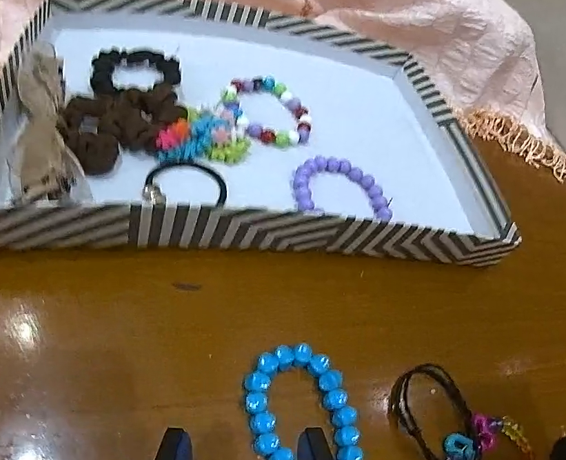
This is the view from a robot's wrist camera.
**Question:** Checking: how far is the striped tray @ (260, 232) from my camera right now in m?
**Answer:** approx. 0.21 meters

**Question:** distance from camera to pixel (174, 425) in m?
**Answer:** approx. 0.16 meters

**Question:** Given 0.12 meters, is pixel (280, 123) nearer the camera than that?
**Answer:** no

